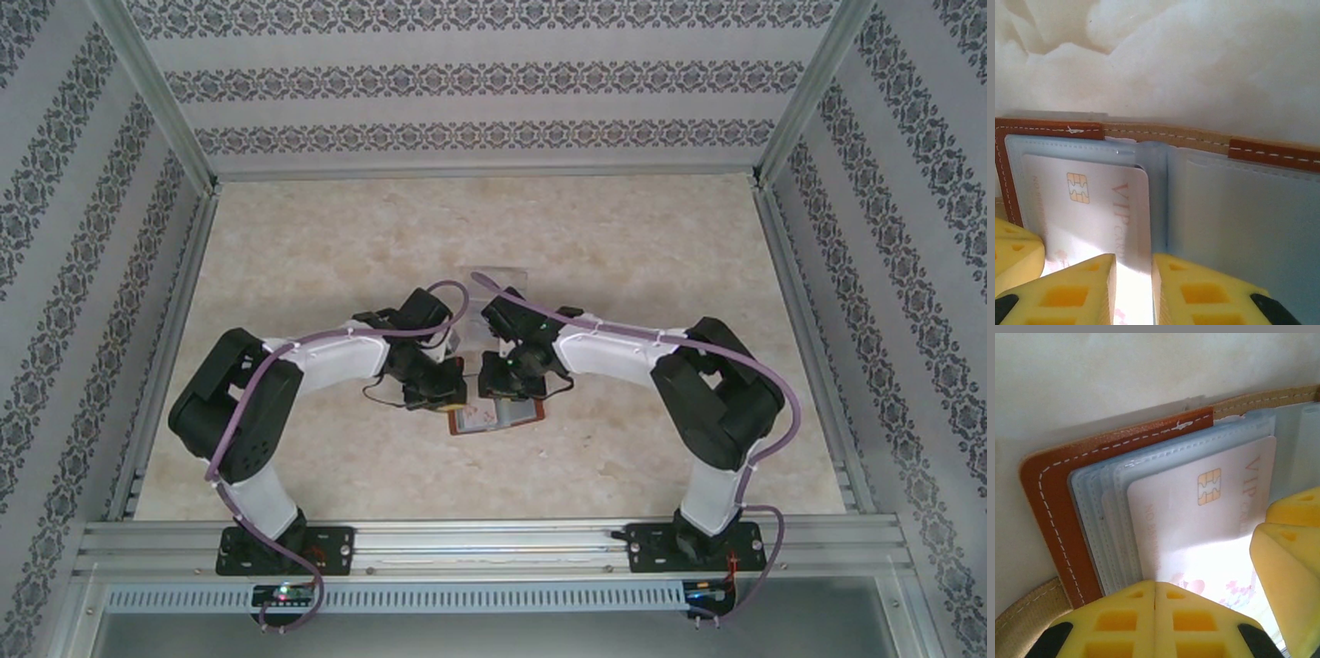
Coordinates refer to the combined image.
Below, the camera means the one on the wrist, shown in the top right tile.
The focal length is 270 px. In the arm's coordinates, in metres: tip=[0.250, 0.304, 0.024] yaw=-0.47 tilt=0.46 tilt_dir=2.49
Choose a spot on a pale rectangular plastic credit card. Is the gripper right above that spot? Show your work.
Pale rectangular plastic credit card: at (1099, 203)
Spot straight below the gripper: (1135, 265)
Gap right in the picture ≈ -0.013 m
Gap up in the picture ≈ 0.021 m
Picture right, in the arm's axes = (cos(yaw), sin(yaw)) = (cos(-0.47), sin(-0.47)) = (0.892, -0.453)
Picture up, in the arm's axes = (-sin(yaw), cos(yaw)) = (0.453, 0.892)
Move = gap right · picture right + gap up · picture up = -0.013 · (0.892, -0.453) + 0.021 · (0.453, 0.892) = (-0.002, 0.025) m
New position = tip + move = (0.250, 0.304) + (-0.002, 0.025) = (0.248, 0.329) m
Length of the move = √((-0.002)² + 0.025²) = 0.025 m
Lined up (within 0.02 m)? 0.025 ≥ 0.02, so no
